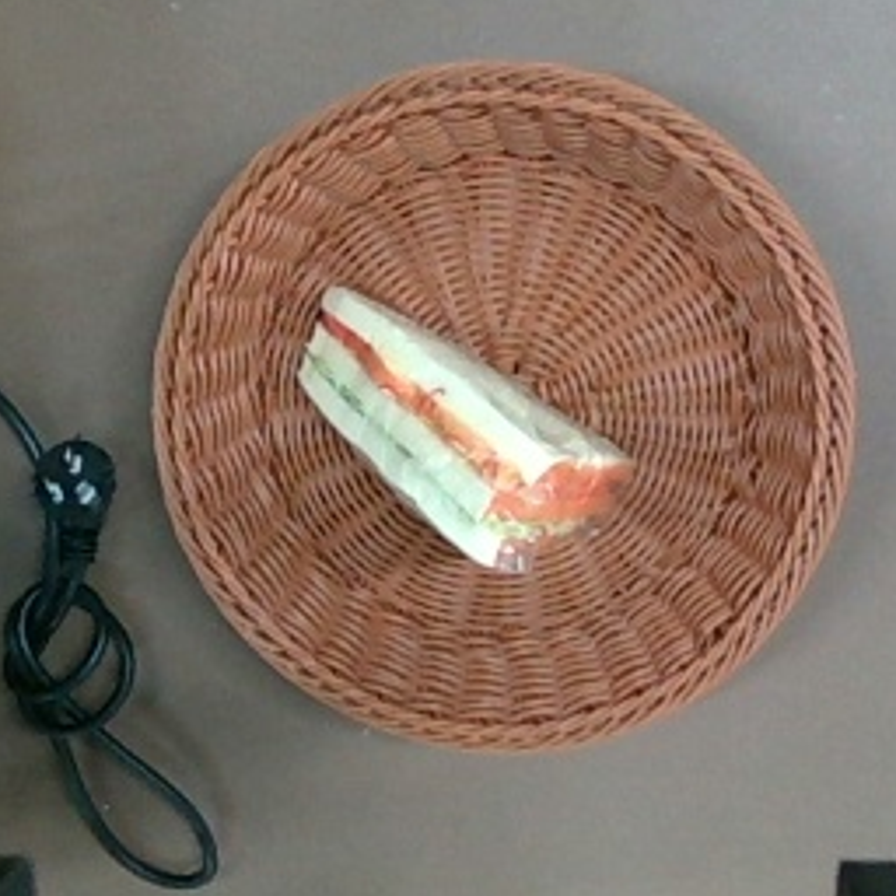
**Question:** The triangular white-bread sandwich at (488, 463) — how wide is it in reality? Measure in cm. Round it. Number only.
**Answer:** 6

**Question:** Ignore everything else; how wide is the basket at (544, 215)? Measure in cm. Round it. Number only.
**Answer:** 29

**Question:** What is the distance between the triangular white-bread sandwich at (488, 463) and the basket at (544, 215), measured point to point? Measure in cm. Round it. Number only.
**Answer:** 14

**Question:** How much distance separates the camera from the basket at (544, 215)? Measure in cm. Round it. Number only.
**Answer:** 59

